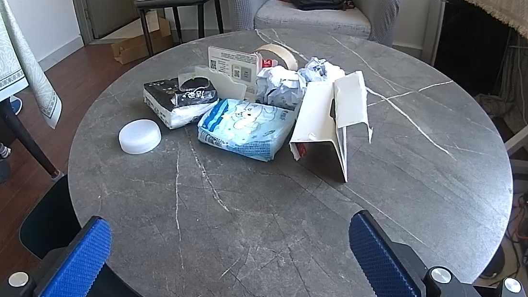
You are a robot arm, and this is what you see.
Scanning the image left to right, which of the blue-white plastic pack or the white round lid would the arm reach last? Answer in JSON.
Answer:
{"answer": "the blue-white plastic pack"}
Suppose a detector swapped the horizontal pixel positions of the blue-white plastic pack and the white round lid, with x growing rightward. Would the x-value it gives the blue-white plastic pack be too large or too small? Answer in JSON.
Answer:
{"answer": "too small"}
